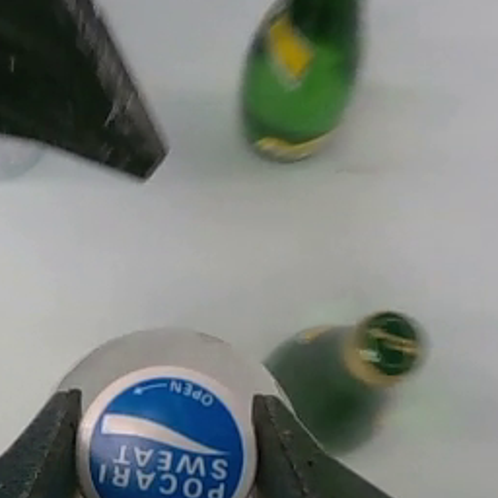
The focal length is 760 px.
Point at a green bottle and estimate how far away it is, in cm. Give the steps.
Location: (306, 53)
Endpoints: (267, 14), (360, 37)
Span in pixels = sqrt((360 - 267)^2 + (37 - 14)^2) = 96 px
Actual span: about 5.0 cm
Depth = focal length * actual span / span in pixels = 760 * 5.0 / 96 = 39.6 cm
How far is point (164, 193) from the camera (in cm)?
49.7
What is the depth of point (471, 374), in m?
0.474
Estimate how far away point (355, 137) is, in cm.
51.3
